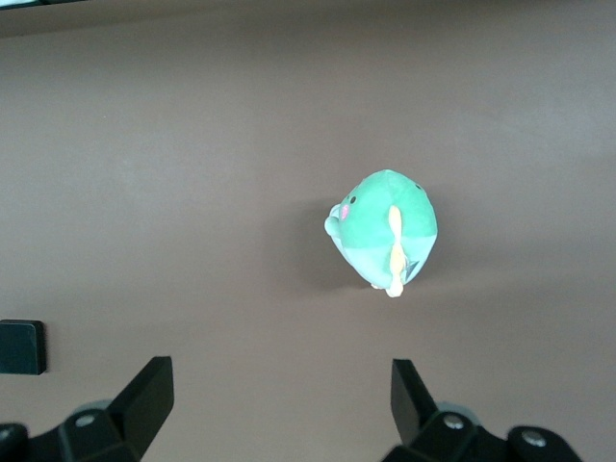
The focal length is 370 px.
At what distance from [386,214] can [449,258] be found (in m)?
0.228

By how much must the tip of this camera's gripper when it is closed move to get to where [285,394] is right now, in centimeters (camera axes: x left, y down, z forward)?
(2.8, 19.1, 41.3)

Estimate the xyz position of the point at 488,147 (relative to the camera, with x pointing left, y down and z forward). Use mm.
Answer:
(-254, -121, 528)

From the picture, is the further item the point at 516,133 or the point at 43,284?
the point at 43,284

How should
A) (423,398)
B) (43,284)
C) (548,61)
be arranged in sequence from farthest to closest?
(43,284) > (548,61) > (423,398)

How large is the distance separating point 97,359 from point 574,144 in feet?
2.572

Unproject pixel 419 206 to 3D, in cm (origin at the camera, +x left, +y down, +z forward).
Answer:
(-10.9, -2.6, 37.3)

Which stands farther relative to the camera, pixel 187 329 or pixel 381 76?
pixel 187 329

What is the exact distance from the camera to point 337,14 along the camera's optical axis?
0.520 meters

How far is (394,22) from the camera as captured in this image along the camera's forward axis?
51.8cm

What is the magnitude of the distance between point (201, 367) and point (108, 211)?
0.278 metres

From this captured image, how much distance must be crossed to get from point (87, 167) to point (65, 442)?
552 millimetres

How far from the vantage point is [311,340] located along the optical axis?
56.6 cm

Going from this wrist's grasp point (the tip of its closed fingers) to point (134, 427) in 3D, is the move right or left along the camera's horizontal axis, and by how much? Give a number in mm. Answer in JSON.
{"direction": "left", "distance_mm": 46}

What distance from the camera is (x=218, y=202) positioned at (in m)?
0.552

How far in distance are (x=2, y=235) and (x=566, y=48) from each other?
87.3 centimetres

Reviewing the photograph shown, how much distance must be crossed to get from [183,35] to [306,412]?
593 mm

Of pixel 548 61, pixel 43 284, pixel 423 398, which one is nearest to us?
pixel 423 398

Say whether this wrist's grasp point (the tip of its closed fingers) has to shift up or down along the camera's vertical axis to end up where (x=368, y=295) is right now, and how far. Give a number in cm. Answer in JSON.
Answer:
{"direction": "down", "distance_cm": 3.4}

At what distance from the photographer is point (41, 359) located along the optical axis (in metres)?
0.580

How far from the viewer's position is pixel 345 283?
0.556 meters

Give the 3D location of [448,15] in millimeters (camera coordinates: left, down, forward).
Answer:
(-192, -302, 514)

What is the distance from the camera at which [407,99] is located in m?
0.527

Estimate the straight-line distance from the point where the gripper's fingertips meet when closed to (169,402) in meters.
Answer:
0.049

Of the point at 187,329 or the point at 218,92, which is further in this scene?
the point at 187,329

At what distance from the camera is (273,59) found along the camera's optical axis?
0.529 m

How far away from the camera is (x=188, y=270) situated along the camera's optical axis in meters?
0.564
